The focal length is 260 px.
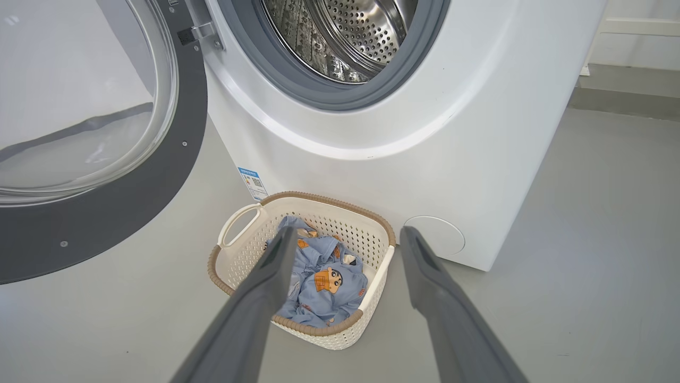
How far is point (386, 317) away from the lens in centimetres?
43.5

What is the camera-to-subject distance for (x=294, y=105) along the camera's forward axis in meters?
0.425

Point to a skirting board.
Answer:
(632, 26)

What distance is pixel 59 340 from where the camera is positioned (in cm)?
49.4

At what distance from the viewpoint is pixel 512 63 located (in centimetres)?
23.7

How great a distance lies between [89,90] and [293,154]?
0.946ft

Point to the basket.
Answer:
(239, 223)

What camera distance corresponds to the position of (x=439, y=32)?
26.5 centimetres

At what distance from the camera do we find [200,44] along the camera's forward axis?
1.344ft

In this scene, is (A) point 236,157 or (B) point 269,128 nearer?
(B) point 269,128

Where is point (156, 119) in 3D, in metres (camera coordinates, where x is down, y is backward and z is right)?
(-0.099, -0.374, -0.259)

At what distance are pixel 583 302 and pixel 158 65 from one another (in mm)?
730

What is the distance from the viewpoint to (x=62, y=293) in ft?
1.902

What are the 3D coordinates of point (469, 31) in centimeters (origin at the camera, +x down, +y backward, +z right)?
(-15.0, -25.0, 12.7)

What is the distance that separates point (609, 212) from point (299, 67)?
66.8cm

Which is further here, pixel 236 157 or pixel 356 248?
pixel 236 157

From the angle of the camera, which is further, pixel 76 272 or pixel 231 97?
pixel 76 272

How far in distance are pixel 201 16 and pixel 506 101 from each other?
418mm

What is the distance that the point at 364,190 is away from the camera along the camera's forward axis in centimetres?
45.4
